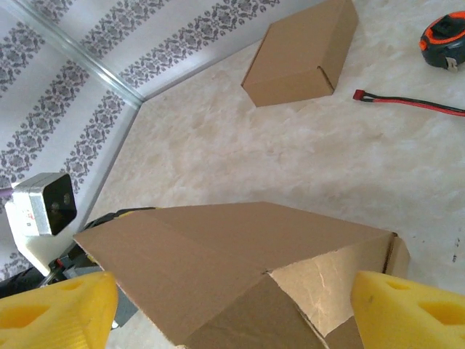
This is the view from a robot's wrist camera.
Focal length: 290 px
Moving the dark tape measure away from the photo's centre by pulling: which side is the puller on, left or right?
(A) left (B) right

B

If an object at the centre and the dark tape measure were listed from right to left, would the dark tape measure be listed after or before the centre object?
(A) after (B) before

B

